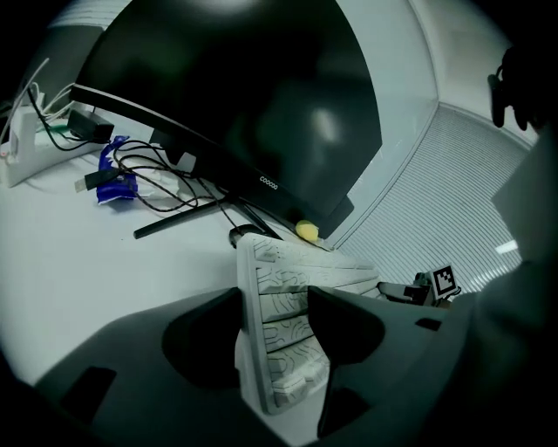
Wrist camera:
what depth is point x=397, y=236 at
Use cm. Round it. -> 62 centimetres
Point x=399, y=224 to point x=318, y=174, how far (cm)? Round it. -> 74 centimetres
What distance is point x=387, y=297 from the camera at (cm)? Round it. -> 23 centimetres
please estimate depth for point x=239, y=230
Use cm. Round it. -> 21 centimetres
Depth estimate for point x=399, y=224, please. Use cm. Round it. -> 62 centimetres
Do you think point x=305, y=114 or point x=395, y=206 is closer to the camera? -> Point x=305, y=114
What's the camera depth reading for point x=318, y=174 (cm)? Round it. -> 28 centimetres
